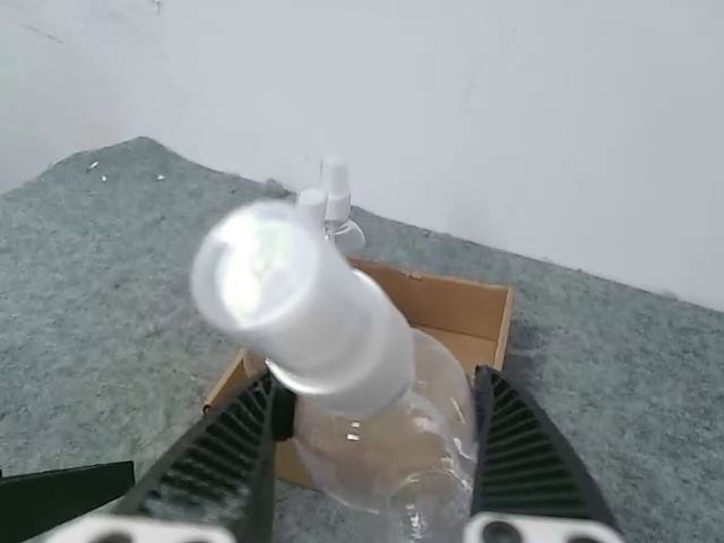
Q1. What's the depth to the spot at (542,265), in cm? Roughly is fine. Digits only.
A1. 45

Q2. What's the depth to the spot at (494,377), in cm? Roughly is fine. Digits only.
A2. 12

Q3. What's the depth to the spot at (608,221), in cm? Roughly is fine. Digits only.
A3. 41

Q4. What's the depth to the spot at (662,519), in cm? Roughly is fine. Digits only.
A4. 27

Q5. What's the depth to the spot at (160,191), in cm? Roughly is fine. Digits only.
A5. 57

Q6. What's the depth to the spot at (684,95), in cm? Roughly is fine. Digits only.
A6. 34

